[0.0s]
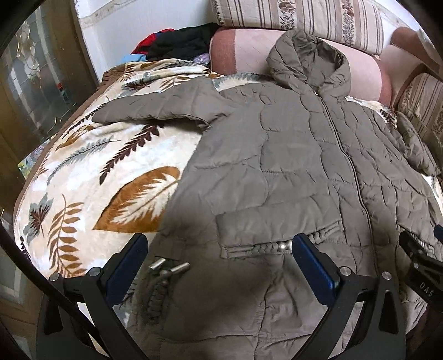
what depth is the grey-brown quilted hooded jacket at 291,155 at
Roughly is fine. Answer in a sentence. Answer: The camera is 223 millimetres from the grey-brown quilted hooded jacket at 291,155.
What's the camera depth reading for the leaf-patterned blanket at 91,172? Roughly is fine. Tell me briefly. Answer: Somewhere near 268 millimetres.
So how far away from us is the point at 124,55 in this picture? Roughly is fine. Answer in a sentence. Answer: It's 704 millimetres away.
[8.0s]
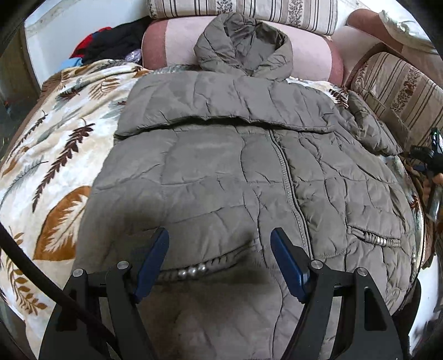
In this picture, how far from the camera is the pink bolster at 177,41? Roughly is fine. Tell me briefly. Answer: About 395 millimetres.
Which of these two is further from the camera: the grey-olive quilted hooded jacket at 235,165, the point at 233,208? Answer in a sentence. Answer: The more distant is the grey-olive quilted hooded jacket at 235,165.
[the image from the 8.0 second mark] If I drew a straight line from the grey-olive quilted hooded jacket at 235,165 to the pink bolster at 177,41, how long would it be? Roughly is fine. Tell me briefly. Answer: 509 millimetres
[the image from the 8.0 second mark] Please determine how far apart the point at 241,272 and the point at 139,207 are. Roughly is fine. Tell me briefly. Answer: 122 millimetres or so.
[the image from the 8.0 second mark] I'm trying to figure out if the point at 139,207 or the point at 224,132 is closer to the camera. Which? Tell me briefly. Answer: Going with the point at 139,207.
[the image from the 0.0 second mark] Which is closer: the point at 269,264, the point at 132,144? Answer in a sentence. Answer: I'd say the point at 269,264.
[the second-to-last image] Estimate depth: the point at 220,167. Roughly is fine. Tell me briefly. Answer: Maybe 218 millimetres.
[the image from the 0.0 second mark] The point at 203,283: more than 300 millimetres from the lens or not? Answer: no
